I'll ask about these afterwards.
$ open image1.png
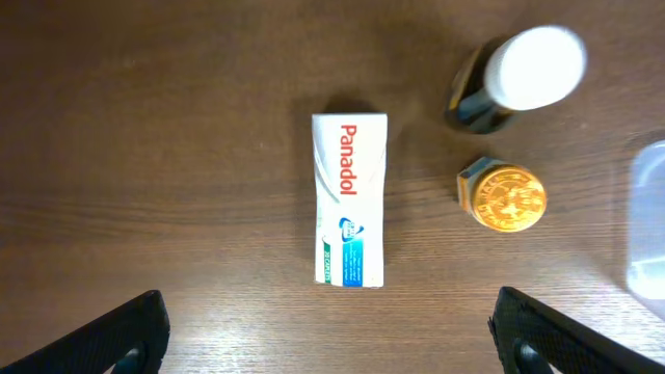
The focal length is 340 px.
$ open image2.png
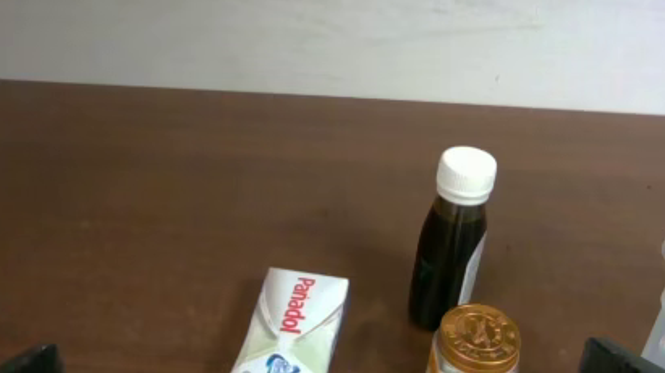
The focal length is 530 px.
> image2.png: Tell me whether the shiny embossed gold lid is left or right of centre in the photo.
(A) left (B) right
(B)
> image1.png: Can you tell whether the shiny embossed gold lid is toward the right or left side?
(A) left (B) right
(B)
